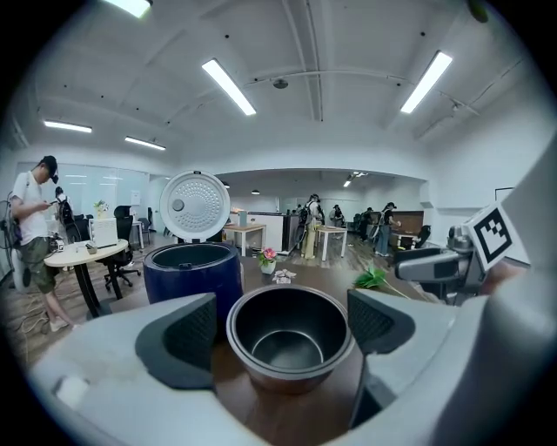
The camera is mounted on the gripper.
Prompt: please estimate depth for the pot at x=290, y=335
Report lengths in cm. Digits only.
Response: 29.9

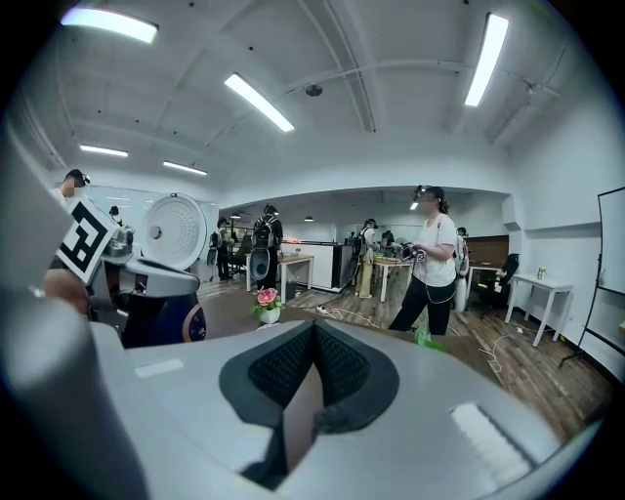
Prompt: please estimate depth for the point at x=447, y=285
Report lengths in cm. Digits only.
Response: 94.8

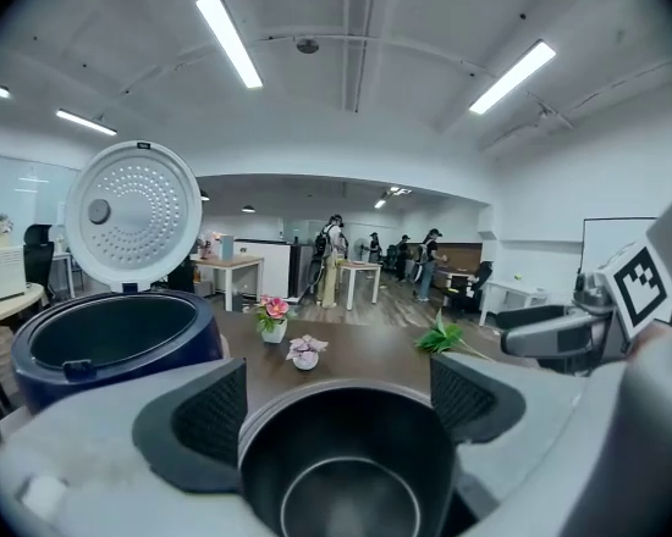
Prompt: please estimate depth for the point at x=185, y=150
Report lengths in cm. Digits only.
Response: 264.9

